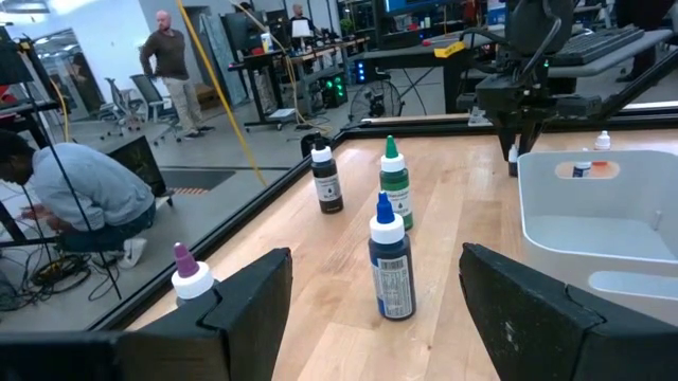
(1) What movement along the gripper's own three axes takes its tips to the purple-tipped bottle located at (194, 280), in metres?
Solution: left 0.119, then down 0.091, then forward 0.118
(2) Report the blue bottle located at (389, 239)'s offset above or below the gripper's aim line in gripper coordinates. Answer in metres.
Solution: down 0.072
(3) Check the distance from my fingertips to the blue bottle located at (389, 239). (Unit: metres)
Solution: 0.166
